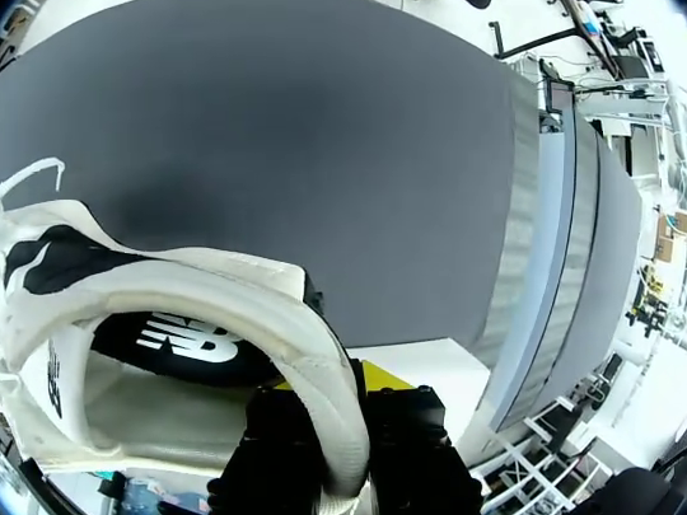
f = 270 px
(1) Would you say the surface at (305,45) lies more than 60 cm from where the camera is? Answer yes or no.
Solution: No
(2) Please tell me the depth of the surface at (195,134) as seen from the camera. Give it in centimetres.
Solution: 33.2 cm
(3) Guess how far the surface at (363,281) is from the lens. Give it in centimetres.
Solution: 46.1 cm
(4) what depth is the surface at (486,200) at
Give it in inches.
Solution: 19.7 in
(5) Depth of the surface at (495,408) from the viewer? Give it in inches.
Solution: 33.6 in
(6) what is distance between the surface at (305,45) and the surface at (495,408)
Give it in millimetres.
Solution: 1306 mm
